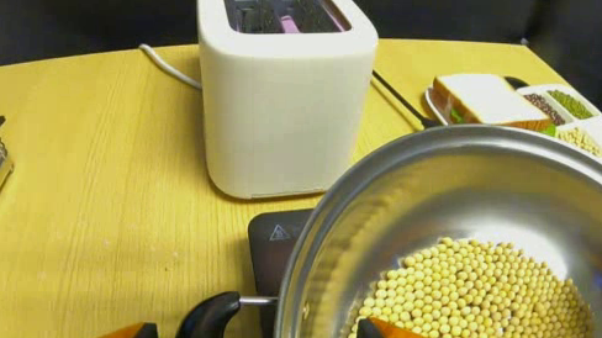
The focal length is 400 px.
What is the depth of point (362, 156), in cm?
37.9
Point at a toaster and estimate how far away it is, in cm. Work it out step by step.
Location: (285, 75)
Edge pixels: (202, 82), (371, 75)
Span in the image = √((371 - 202)² + (82 - 75)²) = 169 px
Actual span ≈ 11.3 cm
Distance = focal length · actual span / span in the image = 400 · 11.3 / 169 = 26.7 cm
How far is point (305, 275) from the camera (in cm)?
14.8
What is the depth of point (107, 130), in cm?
41.8
